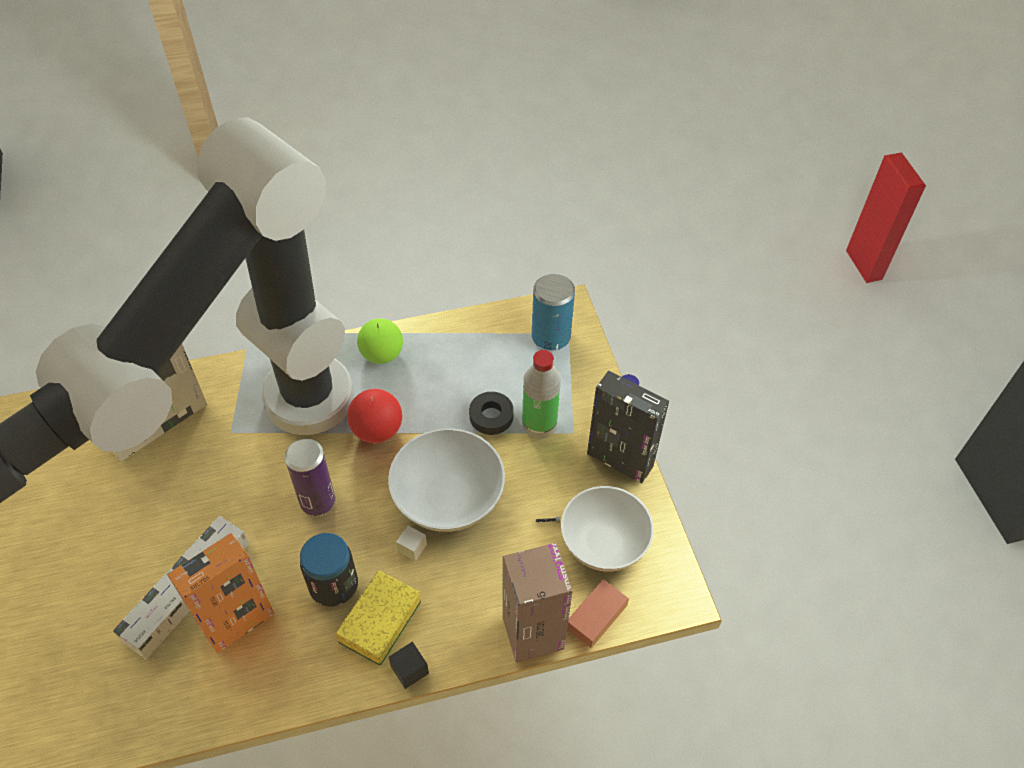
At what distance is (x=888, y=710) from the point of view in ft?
6.263

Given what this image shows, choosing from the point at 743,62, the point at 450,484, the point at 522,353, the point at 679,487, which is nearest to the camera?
the point at 450,484

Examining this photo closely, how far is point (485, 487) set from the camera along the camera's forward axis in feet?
4.840

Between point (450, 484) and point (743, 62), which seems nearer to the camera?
point (450, 484)

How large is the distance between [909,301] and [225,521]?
1.847 meters

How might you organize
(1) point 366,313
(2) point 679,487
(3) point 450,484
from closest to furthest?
1. (3) point 450,484
2. (2) point 679,487
3. (1) point 366,313

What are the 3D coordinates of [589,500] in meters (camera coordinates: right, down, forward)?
(0.113, 0.169, 1.445)

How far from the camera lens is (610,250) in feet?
8.586

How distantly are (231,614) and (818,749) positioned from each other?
1.167 meters

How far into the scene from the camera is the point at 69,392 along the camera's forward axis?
1133 millimetres

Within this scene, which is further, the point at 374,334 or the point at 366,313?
the point at 366,313

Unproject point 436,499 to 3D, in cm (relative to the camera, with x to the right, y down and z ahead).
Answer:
(-11.2, 17.1, 147.2)

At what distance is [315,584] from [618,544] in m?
0.431

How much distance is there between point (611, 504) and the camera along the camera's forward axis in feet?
4.758

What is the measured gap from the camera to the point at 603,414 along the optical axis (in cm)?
142.0

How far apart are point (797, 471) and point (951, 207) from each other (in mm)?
1019

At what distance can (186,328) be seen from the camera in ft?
3.884

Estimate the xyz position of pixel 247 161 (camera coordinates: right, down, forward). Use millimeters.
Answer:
(-310, -261, 1165)

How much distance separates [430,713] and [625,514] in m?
0.706

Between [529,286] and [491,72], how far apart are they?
88.3 cm

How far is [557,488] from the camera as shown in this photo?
148.9 centimetres

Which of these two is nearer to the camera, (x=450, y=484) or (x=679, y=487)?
(x=450, y=484)

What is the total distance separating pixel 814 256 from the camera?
8.570ft
